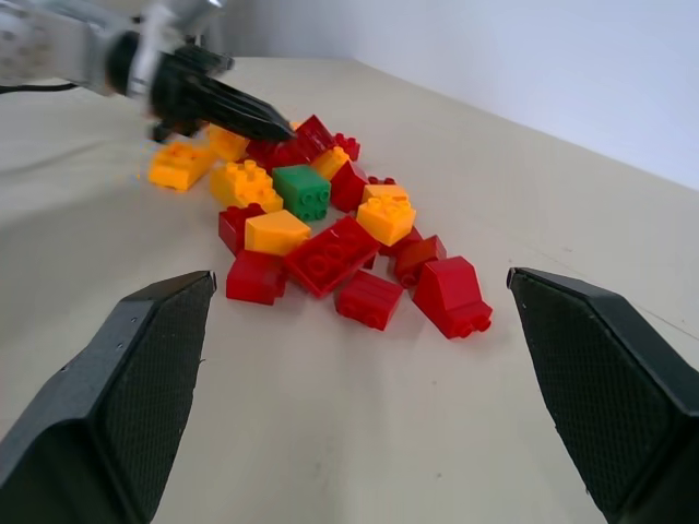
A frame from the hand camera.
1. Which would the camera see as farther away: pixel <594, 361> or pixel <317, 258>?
Pixel <317, 258>
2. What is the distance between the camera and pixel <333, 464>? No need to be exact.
Around 179 mm
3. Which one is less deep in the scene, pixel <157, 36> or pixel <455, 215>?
Pixel <157, 36>
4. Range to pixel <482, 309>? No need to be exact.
Around 256 mm
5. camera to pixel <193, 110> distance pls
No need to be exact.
Around 310 mm
